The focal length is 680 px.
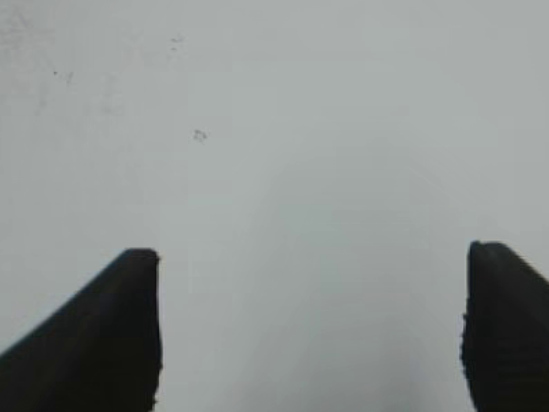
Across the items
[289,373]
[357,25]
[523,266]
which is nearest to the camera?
[523,266]

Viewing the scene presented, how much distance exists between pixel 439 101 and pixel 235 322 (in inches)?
8.08

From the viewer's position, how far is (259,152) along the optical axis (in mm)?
421

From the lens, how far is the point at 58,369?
0.084 m

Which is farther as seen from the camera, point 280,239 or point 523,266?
point 280,239

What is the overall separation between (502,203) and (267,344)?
0.548 ft

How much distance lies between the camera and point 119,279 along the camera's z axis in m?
0.105

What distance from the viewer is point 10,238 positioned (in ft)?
1.256

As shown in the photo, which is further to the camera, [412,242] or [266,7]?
[266,7]

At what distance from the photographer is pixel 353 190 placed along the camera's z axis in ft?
1.339

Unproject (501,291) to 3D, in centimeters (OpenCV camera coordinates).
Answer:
(3.4, 1.3, 10.0)

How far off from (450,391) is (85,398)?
287 mm

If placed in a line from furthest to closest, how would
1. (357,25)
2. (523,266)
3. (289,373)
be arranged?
(357,25)
(289,373)
(523,266)

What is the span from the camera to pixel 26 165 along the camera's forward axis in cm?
40.9

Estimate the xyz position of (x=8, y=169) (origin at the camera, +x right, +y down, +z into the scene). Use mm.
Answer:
(-153, -22, 407)

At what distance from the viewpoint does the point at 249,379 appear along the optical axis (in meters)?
0.345

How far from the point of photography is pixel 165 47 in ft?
1.528

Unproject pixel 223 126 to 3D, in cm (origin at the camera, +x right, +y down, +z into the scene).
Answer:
(-3.2, -5.0, 43.1)

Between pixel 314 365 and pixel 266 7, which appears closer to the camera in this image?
pixel 314 365

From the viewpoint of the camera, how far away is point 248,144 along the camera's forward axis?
424mm

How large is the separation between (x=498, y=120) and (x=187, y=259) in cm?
22.3

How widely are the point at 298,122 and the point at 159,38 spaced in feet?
0.389

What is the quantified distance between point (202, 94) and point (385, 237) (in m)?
0.153
